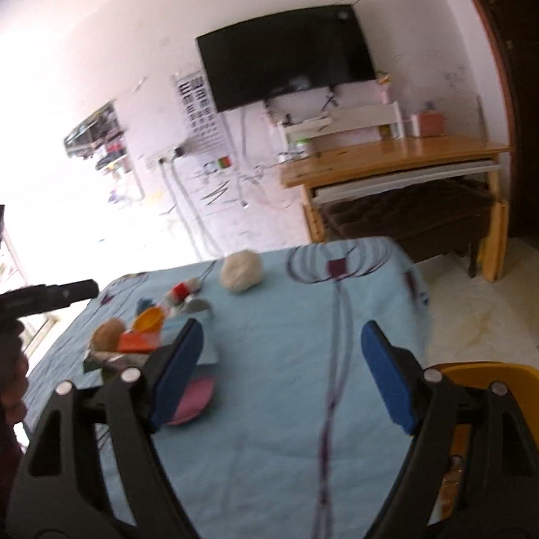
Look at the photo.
Edge to edge, the white tissue ball near <241, 272> spans 0.06 metres.
Of the white tissue ball near <241, 272> and the wall-mounted television, the camera is closer to the white tissue ball.
